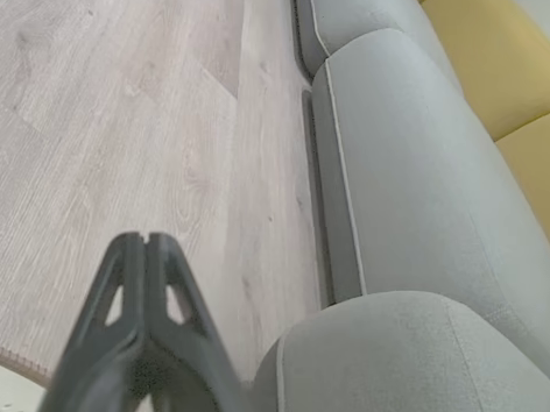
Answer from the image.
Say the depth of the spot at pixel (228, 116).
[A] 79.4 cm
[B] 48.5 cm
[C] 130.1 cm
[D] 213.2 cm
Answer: C
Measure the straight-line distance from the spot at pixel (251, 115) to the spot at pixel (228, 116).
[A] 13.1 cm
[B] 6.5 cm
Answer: A
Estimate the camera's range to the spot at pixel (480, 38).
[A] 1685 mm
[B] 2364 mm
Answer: B
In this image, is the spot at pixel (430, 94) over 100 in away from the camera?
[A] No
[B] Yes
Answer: A
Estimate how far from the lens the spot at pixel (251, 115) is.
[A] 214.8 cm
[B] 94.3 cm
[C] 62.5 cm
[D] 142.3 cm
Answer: D
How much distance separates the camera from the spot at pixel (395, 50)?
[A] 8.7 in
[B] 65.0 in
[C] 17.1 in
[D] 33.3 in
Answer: B
